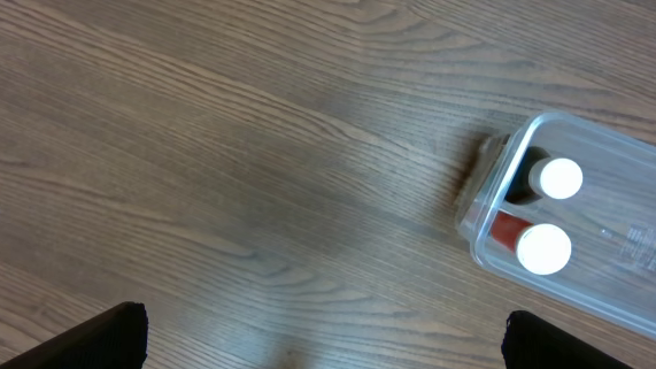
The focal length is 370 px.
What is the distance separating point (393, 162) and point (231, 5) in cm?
23.0

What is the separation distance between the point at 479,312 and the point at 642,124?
9.80 inches

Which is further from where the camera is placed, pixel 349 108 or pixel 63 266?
pixel 63 266

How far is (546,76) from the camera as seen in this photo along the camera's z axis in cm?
37.3

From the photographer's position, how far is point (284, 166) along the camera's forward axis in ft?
1.280

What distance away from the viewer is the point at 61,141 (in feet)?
1.304

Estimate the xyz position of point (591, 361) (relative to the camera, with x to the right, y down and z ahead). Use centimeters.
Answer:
(4.8, 3.2, 6.7)

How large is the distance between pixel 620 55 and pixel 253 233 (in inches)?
16.15

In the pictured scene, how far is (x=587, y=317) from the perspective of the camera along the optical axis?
39.1cm

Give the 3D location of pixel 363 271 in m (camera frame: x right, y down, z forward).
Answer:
(0.038, 0.093, 0.396)

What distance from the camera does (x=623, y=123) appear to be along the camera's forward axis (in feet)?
1.226

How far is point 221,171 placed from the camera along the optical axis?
39.3 cm

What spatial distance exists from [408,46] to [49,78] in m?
0.378

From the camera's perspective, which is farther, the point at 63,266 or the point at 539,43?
the point at 63,266

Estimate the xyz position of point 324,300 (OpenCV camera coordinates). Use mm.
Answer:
(-4, 125, 400)

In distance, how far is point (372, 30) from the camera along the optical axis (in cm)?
37.6

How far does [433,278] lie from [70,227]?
0.399m

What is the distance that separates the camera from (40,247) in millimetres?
408

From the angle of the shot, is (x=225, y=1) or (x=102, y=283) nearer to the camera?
(x=225, y=1)

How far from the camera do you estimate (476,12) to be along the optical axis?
0.370 meters

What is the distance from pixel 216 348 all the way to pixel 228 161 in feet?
0.685
